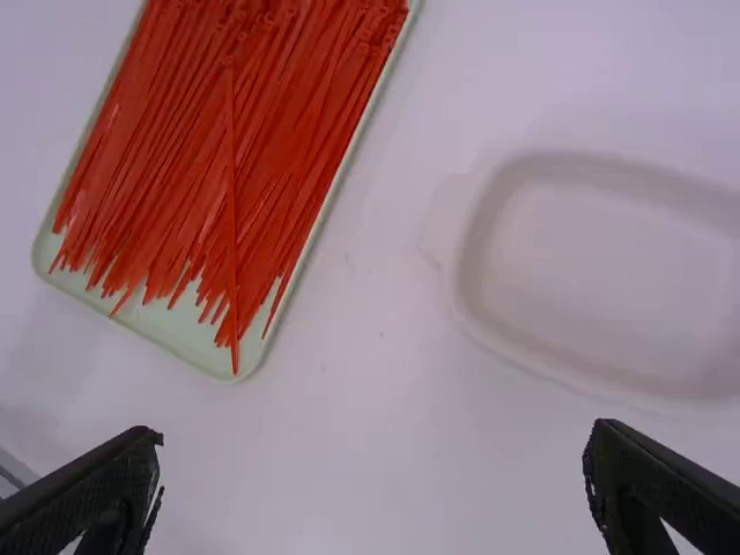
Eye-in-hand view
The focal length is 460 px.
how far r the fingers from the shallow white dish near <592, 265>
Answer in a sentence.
The separation between the fingertips and the shallow white dish near <592, 265> measures 26.3 centimeters.
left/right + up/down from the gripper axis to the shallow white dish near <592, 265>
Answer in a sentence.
The alignment correction needed for the shallow white dish near <592, 265> in the end effector's frame is 14.8 centimeters right and 5.0 centimeters down.
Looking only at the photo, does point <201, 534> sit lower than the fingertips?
Yes.
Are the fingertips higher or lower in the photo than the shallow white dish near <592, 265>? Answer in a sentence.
In the photo, the fingertips appear lower than the shallow white dish near <592, 265>.
